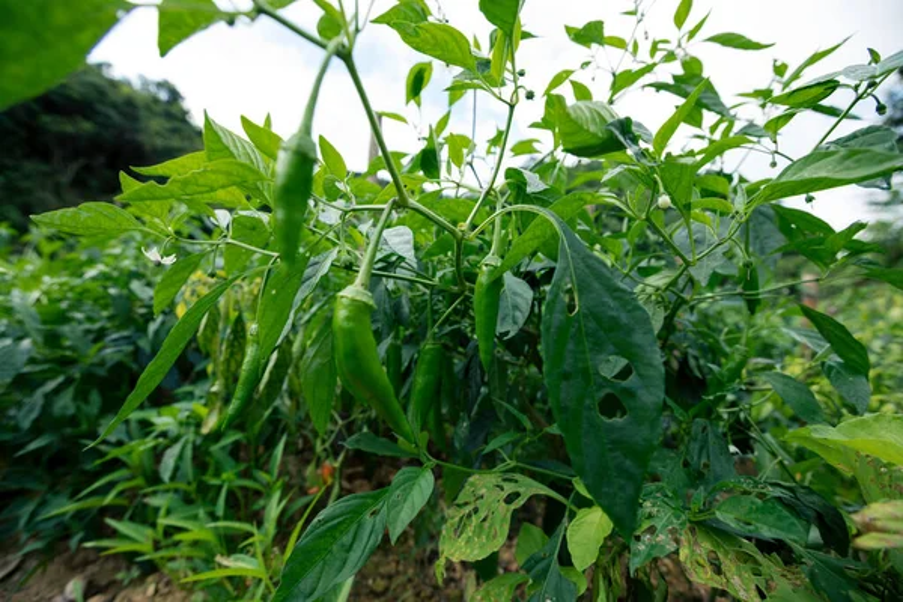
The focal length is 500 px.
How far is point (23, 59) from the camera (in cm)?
13.6
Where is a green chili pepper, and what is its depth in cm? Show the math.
Location: (364, 358)
Edge pixels: (340, 292), (411, 441)
Span in the image = sqrt((411 - 340)^2 + (441 - 292)^2) = 165 px
True span: about 7.3 cm
Depth = focal length * true span / span in the image = 500 * 7.3 / 165 = 22.1 cm
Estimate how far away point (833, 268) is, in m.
0.32
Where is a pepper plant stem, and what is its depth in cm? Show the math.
Location: (373, 249)
Edge pixels: (360, 286), (393, 199)
Span in the image = sqrt((393 - 360)^2 + (286 - 199)^2) = 93 px
True span: about 4.1 cm
Depth = focal length * true span / span in the image = 500 * 4.1 / 93 = 22.0 cm
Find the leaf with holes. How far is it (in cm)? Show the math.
Location: (602, 377)
Edge pixels: (566, 226), (629, 533)
Span in the image = sqrt((629 - 566)^2 + (533 - 226)^2) = 313 px
True span: about 12.1 cm
Depth = focal length * true span / span in the image = 500 * 12.1 / 313 = 19.3 cm
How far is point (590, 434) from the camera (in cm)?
18.4
